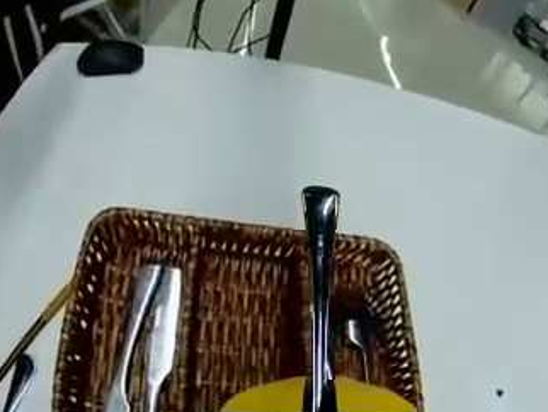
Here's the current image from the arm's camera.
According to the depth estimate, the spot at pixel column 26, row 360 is 22 cm from the camera.
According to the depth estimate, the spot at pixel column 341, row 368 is 27 cm from the camera.
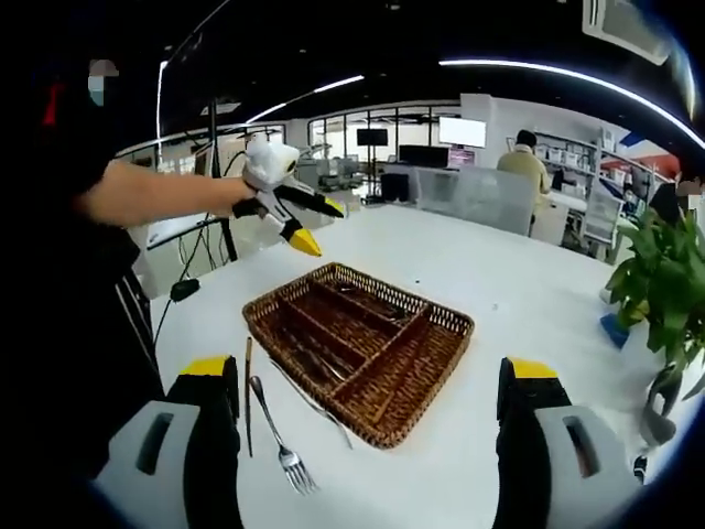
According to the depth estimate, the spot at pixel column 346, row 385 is 27 cm from the camera.
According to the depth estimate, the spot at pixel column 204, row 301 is 48 cm from the camera.
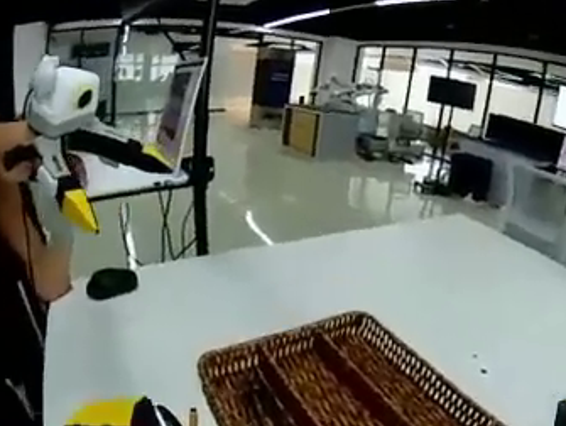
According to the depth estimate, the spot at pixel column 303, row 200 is 379 cm from the camera.
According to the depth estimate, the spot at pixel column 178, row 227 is 296 cm from the camera.
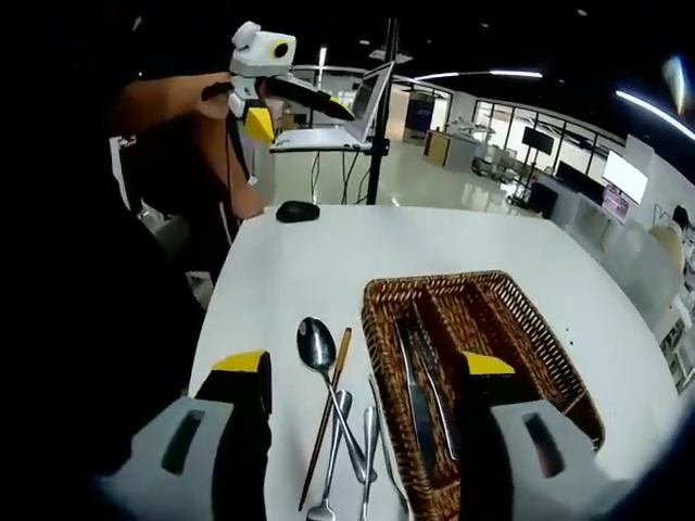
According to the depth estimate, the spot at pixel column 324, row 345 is 24 cm from the camera.
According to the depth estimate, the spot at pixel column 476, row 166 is 490 cm from the camera.
